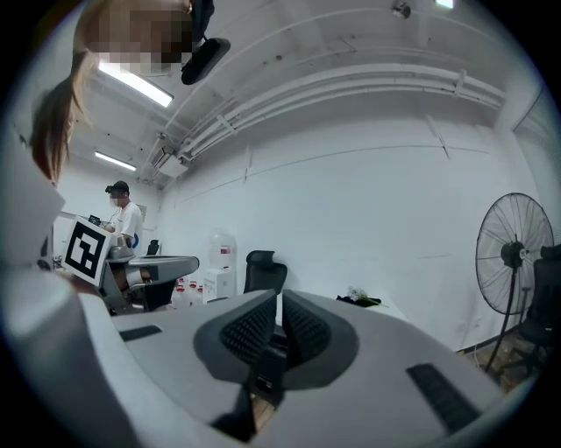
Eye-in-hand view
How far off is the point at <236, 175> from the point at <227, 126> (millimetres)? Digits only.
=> 753
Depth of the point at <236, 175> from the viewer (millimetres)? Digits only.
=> 1979
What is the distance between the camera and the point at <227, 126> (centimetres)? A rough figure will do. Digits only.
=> 157
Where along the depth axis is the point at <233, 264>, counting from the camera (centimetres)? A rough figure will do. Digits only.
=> 161
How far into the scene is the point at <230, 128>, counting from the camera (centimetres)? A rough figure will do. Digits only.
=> 160
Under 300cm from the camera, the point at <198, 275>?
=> yes
